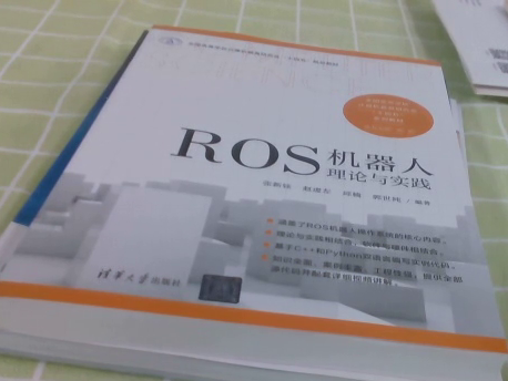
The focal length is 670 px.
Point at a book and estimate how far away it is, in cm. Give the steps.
Pixel: (252, 220)
Endpoints: (43, 180), (481, 248)
Size in the image = √((481 - 43)² + (248 - 180)²) = 443 px
True size ≈ 19.8 cm
Distance = focal length · true size / size in the image = 670 · 19.8 / 443 = 29.9 cm
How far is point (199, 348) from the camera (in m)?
0.250
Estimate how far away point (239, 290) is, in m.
0.254
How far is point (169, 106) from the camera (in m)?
0.360
